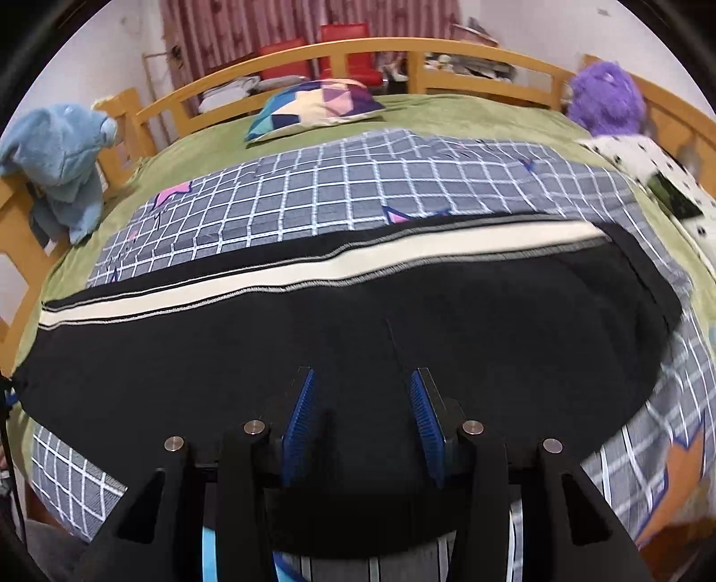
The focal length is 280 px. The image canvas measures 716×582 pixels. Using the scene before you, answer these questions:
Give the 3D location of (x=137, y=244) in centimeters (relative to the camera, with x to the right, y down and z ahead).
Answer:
(-38.1, -10.3, 34.4)

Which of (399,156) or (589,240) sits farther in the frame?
(399,156)

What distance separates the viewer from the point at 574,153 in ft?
1.640

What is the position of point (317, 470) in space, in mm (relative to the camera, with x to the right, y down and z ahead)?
(-26, 96, 139)

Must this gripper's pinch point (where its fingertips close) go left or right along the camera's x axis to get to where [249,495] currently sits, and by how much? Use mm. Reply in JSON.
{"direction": "left", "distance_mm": 28}

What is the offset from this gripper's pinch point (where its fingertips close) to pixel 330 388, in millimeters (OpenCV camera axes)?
(-22, 18, 48)

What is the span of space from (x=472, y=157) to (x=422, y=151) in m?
0.088

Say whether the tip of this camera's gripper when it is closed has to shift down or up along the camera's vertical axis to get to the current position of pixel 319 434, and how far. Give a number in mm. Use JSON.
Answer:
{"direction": "down", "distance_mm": 43}

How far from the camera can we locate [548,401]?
14.9cm

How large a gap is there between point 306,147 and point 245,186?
0.182 metres

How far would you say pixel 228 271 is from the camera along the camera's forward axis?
10.19 inches

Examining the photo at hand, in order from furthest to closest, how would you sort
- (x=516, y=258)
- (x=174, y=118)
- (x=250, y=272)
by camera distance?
(x=174, y=118)
(x=250, y=272)
(x=516, y=258)

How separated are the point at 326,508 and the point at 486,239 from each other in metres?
0.246

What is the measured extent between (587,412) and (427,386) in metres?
0.146

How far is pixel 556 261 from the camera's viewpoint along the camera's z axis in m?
0.209

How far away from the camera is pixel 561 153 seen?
482mm

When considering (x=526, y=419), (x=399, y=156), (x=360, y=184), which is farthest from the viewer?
(x=399, y=156)

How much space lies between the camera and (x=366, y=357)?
189 millimetres

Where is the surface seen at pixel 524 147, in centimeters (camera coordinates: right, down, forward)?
(34.9, -34.1, 44.8)

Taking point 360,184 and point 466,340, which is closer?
point 466,340

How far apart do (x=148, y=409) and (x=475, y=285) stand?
300 mm

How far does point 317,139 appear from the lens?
539 millimetres

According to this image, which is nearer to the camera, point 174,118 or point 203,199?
point 203,199

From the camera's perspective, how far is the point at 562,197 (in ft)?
1.035

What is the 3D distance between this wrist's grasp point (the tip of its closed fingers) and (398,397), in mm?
50

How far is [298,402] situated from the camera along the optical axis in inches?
3.67

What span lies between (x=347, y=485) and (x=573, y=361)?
0.180m
